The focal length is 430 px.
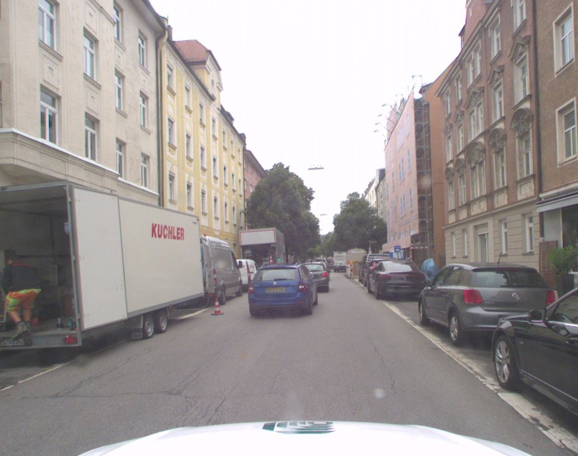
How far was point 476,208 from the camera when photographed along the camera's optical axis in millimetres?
25682

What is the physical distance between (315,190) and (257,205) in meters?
31.9

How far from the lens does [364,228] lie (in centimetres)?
6092

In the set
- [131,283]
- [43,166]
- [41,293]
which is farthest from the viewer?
[43,166]

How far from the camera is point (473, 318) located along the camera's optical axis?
22.8 feet

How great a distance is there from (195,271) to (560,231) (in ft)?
45.1

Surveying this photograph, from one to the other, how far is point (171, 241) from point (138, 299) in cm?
221

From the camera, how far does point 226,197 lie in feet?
148

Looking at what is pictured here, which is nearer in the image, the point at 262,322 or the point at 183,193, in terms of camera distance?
the point at 262,322

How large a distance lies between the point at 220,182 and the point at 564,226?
31875mm

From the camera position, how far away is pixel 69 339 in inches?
258

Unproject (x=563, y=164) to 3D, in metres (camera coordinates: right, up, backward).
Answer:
(10.25, 2.30, -16.20)

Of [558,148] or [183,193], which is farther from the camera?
[183,193]

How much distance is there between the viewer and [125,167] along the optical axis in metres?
23.3

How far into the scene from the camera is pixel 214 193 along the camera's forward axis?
4023cm

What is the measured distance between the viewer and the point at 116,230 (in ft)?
25.7

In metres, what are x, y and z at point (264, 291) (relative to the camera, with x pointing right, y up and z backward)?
(-0.62, -1.61, -10.82)

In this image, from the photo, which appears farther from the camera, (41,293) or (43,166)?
(43,166)

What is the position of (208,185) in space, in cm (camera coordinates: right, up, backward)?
(-707, 364, -3838)

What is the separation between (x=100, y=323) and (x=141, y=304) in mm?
1698

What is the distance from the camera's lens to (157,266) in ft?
31.5

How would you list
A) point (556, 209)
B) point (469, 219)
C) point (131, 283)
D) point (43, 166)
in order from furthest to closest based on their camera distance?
point (469, 219), point (556, 209), point (43, 166), point (131, 283)

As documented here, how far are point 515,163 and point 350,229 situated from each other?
40.8 meters
